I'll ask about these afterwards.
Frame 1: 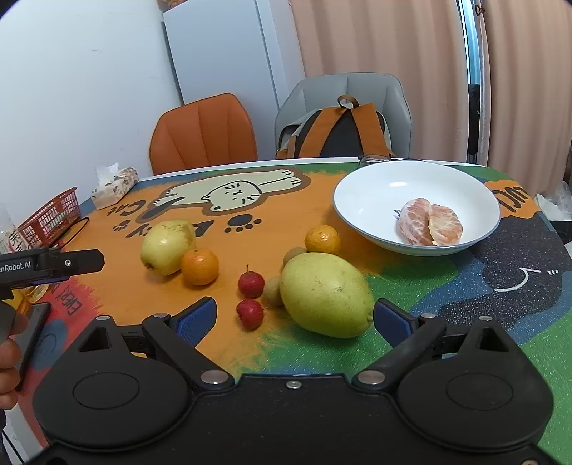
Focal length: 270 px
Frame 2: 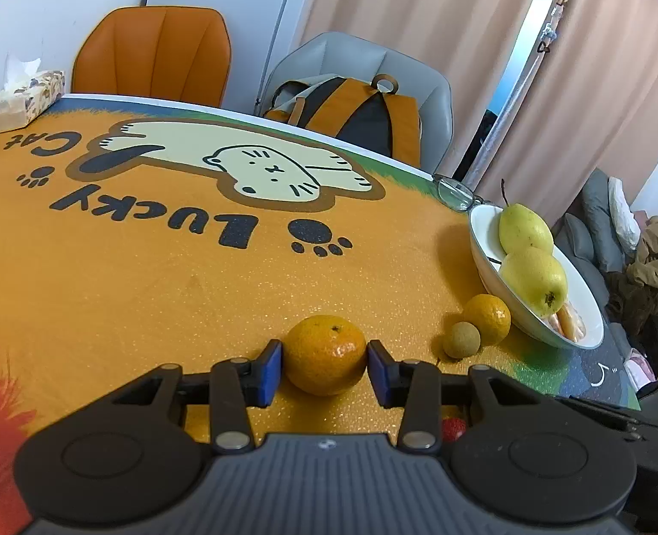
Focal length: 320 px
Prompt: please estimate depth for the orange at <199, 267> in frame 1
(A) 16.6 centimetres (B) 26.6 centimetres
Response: B

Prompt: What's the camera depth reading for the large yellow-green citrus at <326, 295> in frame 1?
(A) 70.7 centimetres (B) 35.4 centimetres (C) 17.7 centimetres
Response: C

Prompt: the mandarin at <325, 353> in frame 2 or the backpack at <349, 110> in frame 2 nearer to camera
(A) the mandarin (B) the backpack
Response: A

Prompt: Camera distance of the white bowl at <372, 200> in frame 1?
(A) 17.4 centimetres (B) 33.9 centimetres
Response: B

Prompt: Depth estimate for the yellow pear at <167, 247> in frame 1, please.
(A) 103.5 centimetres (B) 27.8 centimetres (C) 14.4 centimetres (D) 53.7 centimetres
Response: B

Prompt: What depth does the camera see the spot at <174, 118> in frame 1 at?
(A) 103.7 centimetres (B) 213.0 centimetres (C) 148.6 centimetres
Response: A

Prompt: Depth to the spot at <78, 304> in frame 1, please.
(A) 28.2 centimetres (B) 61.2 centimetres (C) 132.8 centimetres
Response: A

